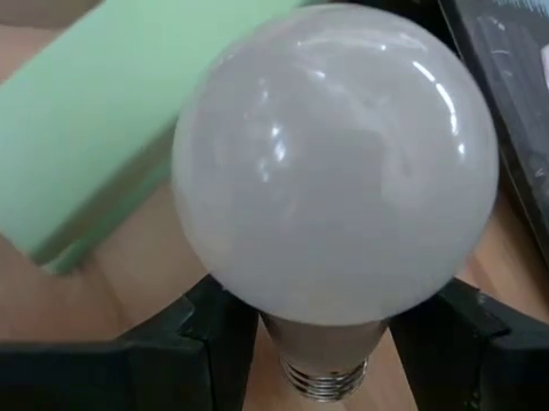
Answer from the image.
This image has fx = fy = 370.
Along the camera's viewing axis, the lightbulb located at <336, 166> is 57 mm out.
The vector from the spot at pixel <34, 79> to the lightbulb located at <336, 166> has a length of 61 mm.
Seen from the camera, the spot at pixel <312, 312> lies at a depth of 63 mm.
The depth of the spot at pixel <264, 352> is 114 mm.
Along the camera's viewing axis, the spot at pixel <228, 227> is 62 mm out.
